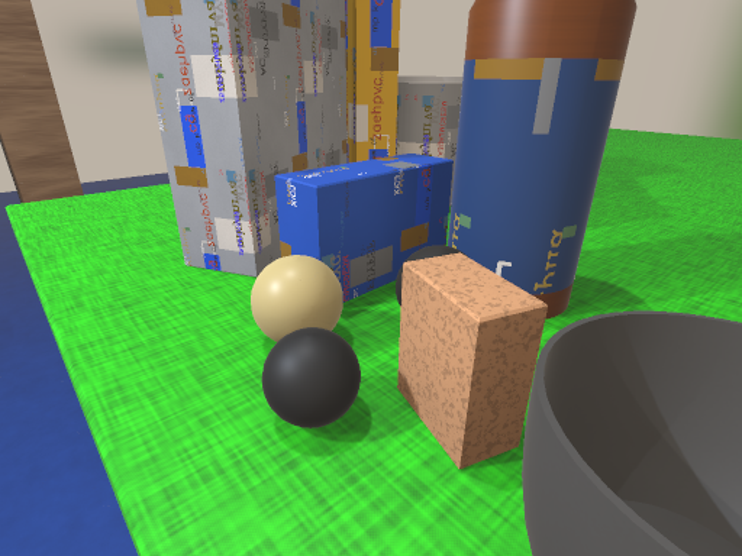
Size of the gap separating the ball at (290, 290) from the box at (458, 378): 1.4 inches
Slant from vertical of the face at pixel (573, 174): 0 degrees
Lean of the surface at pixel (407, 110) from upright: 0 degrees
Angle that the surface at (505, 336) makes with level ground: 90 degrees
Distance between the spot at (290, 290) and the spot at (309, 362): 1.8 inches
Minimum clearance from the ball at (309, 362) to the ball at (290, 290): 0.5 inches
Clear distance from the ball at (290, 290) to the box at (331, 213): 0.2 inches
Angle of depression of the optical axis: 25 degrees
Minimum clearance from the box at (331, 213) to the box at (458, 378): 2.7 inches
